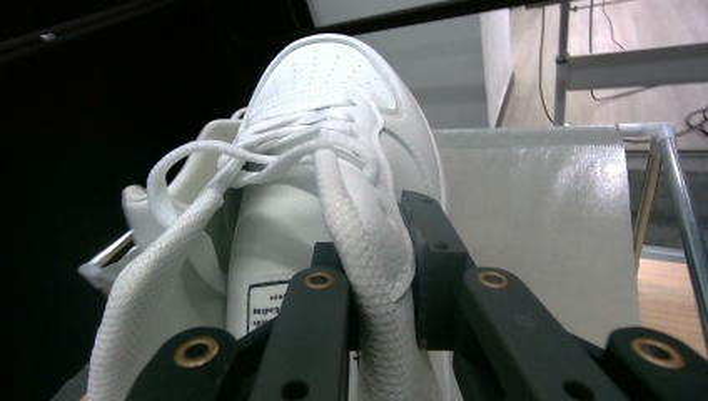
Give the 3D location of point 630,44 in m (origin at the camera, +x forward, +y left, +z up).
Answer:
(2.053, -1.580, 0.887)

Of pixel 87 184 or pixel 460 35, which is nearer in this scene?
pixel 87 184

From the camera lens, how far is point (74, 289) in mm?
1040

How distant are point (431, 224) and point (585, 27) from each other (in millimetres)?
2776

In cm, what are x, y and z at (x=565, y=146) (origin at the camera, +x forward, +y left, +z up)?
(30.5, -17.9, 4.5)

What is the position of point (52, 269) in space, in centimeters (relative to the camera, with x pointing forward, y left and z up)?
(99.0, 82.6, -19.2)

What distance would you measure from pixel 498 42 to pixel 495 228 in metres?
1.784

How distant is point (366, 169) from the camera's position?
9.4 centimetres

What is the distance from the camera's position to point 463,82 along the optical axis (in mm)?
1599

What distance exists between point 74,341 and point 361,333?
1.353m

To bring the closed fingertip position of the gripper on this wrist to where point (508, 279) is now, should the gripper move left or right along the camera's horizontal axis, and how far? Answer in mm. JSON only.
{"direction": "right", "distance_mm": 22}

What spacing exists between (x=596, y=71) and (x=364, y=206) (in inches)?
66.46

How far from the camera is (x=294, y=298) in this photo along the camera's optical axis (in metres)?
0.066

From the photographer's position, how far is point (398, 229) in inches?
3.42

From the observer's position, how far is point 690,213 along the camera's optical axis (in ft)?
0.711

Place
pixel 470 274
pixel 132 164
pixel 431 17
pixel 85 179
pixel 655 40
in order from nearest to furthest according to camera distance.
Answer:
pixel 470 274
pixel 431 17
pixel 85 179
pixel 132 164
pixel 655 40

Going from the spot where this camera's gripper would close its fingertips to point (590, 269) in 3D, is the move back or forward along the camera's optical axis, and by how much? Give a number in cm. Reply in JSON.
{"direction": "forward", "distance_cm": 10.7}

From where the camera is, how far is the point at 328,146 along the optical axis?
96mm

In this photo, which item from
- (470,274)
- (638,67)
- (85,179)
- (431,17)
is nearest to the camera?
(470,274)

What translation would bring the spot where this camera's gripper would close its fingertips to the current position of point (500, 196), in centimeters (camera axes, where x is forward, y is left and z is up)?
(17.5, -10.8, 0.9)

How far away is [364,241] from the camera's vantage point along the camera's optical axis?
77 millimetres

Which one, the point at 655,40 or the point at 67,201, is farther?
the point at 655,40

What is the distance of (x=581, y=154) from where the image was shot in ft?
0.958

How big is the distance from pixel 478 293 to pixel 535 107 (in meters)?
2.144

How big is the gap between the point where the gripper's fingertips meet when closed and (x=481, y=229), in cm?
17.9

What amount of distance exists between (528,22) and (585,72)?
187.7 centimetres

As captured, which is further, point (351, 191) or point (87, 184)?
point (87, 184)
